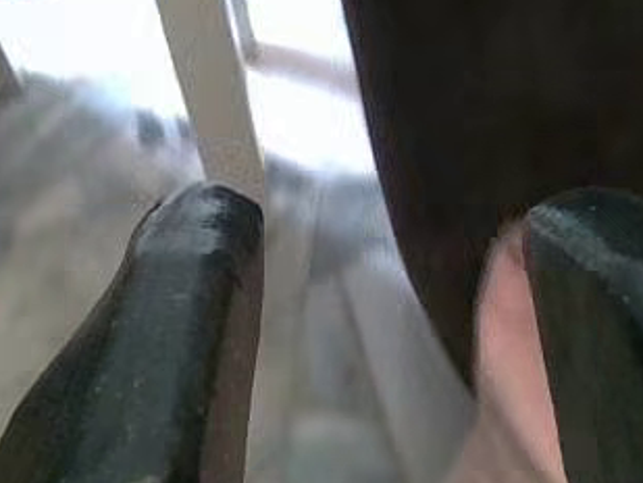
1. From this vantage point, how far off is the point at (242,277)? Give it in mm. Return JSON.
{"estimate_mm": 81}
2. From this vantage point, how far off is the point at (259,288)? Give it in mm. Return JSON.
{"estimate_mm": 96}
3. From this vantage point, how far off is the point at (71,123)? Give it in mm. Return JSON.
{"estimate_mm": 921}
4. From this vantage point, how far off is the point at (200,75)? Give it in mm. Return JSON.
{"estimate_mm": 653}
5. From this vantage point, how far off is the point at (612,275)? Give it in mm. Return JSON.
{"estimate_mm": 76}
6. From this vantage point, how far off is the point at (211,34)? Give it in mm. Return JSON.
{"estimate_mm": 614}
